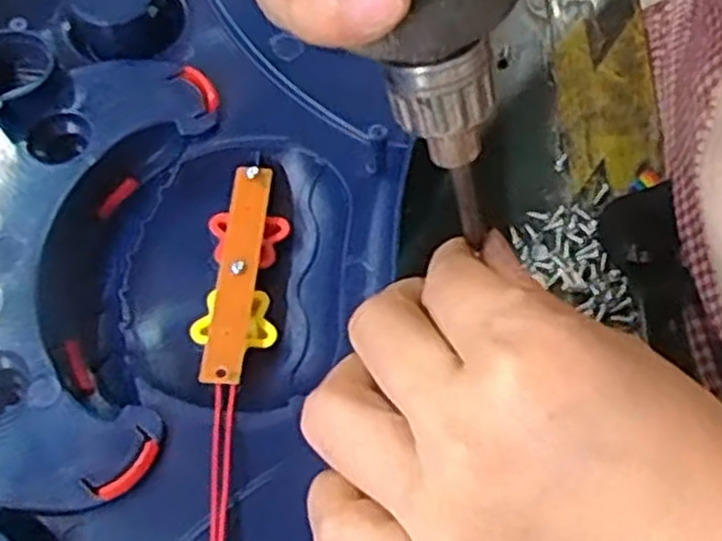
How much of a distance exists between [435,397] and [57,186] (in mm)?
167

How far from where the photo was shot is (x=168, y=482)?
24.3 cm

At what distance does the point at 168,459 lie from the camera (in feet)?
0.806

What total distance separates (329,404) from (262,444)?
6.3 cm

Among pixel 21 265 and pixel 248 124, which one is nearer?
pixel 21 265

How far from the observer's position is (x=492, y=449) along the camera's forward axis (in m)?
0.167

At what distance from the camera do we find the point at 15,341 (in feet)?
0.845

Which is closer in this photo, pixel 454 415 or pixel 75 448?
pixel 454 415

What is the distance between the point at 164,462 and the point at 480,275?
115mm

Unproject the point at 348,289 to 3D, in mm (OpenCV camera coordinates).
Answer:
(-4, 6, 271)

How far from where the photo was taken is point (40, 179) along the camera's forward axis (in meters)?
0.280

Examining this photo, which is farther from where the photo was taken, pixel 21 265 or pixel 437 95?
pixel 21 265

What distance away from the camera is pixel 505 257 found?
222 millimetres

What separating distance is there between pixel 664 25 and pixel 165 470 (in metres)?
0.275

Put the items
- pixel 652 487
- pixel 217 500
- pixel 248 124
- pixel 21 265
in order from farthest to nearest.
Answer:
pixel 248 124 > pixel 21 265 > pixel 217 500 > pixel 652 487

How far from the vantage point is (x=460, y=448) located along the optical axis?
170mm

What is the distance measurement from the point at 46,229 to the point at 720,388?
23.0 cm

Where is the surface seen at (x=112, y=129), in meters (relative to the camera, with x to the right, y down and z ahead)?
(-0.087, -0.050, 0.291)

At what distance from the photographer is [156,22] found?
1.035ft

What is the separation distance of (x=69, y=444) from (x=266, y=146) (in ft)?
0.392

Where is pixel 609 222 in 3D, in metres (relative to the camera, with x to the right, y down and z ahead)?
(0.091, -0.018, 0.297)

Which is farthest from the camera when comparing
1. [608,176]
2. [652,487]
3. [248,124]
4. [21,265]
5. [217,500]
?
[608,176]

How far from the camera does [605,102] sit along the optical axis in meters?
0.342
